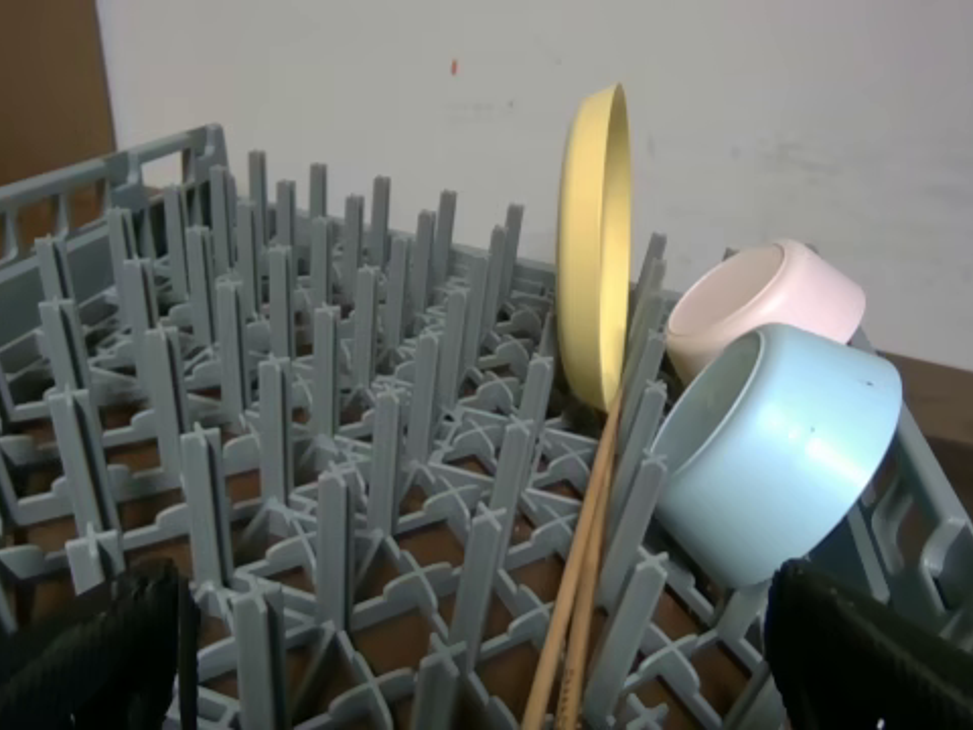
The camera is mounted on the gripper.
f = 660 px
**How far does the arm still need to advance before the fingertips are even with the cup at [773, 439]? No need to be exact.**
13 cm

**Figure out whether the cup at [773, 439] lies left or right of the hand.**
right

